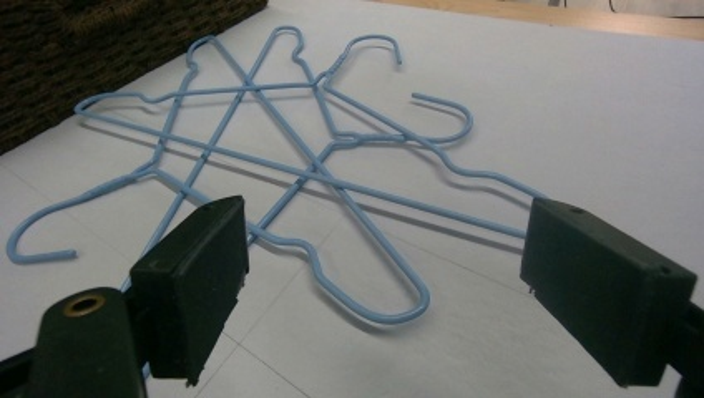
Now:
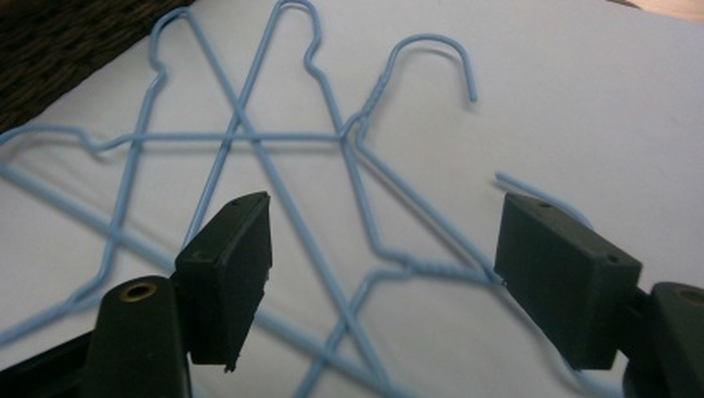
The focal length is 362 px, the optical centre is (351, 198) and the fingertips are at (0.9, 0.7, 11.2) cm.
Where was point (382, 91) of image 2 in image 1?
[342, 62]
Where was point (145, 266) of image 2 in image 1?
[182, 158]
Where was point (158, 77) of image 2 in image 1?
[192, 70]
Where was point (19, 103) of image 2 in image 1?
[99, 84]
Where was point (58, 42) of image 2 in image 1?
[130, 48]
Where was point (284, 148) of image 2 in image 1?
[277, 97]
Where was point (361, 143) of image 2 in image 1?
[327, 89]
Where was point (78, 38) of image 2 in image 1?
[142, 48]
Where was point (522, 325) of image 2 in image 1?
[427, 162]
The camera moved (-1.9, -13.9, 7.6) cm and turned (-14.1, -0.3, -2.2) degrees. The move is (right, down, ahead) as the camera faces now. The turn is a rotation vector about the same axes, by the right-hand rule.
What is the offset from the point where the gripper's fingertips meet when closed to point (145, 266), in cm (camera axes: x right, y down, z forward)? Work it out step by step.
Same point in image 1: (182, 158)
Lens distortion: small
With the camera's turn undone = (182, 158) rotated by (14.1, 0.3, 2.2) degrees = (177, 57)
Parallax in y = 57 - 266 = -209 px
Pixels from centre = 57 - 198 = -141 px
Depth = (focal length * move down - pixels from centre * move ahead) / parallax = (362 * (-13.9) - (-141) * 7.6) / (-209) = (-5031.8 - (-1071.6)) / (-209) = -3960.2 / (-209) = 18.9 cm
Right of the camera = (x - centre x) * depth / focal length = (145 - 351) * 18.9 / 362 = -10.8 cm
Down from the camera = (y - centre y) * depth / focal length = (266 - 198) * 18.9 / 362 = 3.6 cm
From the fingertips = (right, down, depth) - fingertips = (-10.8, 3.6, 18.9) - (0.9, 0.7, 11.2) = (-11.7, 2.9, 7.7) cm
Would the fingertips close on that exact spot? no
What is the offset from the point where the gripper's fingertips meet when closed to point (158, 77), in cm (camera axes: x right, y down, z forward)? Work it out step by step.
Same point in image 1: (192, 70)
Lens distortion: small
With the camera's turn undone = (192, 70) rotated by (14.1, 0.3, 2.2) degrees = (181, -49)
Parallax in y = -49 - 77 = -126 px
Pixels from centre = -49 - 198 = -247 px
Depth = (focal length * move down - pixels from centre * move ahead) / parallax = (362 * (-13.9) - (-247) * 7.6) / (-126) = (-5031.8 - (-1877.2)) / (-126) = -3154.6 / (-126) = 25.0 cm
Right of the camera ≈ -13.4 cm
Down from the camera ≈ -8.5 cm
From the fingertips = (right, down, depth) - fingertips = (-13.4, -8.5, 25.0) - (0.9, 0.7, 11.2) = (-14.3, -9.2, 13.8) cm
Would the fingertips close on that exact spot? no
